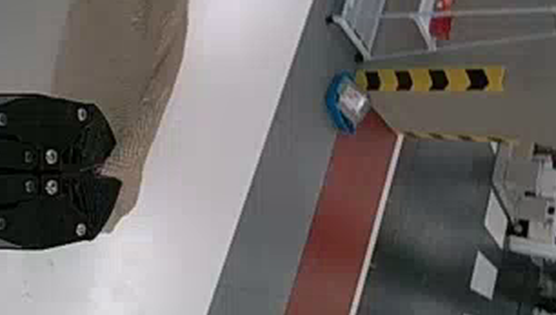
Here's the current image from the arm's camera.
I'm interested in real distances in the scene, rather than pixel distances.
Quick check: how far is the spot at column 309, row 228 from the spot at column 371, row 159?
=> 0.81m
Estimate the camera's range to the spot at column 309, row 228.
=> 2.27m
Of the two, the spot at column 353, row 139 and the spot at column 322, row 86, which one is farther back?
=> The spot at column 353, row 139
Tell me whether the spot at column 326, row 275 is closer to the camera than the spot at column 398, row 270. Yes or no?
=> Yes
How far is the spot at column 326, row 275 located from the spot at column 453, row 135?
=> 1.28m
